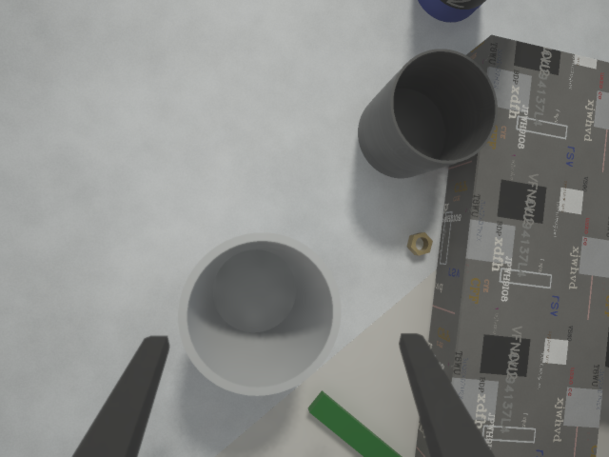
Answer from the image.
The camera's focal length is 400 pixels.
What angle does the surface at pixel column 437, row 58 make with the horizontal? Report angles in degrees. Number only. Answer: 90
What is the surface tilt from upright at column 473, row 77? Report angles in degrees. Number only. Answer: 0
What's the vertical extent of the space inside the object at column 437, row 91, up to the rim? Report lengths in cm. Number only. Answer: 5
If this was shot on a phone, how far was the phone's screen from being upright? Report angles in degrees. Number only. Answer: 81
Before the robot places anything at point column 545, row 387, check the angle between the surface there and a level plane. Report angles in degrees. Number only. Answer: 0
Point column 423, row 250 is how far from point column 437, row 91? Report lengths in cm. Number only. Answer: 9
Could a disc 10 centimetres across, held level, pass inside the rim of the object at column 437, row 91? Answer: no
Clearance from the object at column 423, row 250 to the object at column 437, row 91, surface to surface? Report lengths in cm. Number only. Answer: 3
